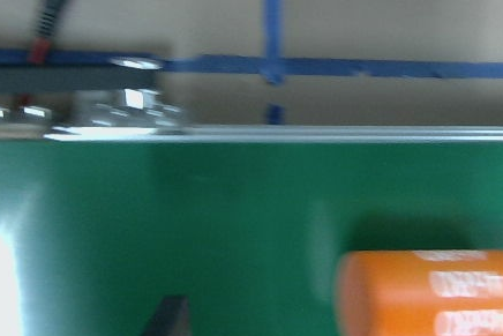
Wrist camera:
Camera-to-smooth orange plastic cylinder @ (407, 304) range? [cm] 23.9 centimeters
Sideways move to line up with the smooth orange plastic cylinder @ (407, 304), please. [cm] Right 3.2 centimeters
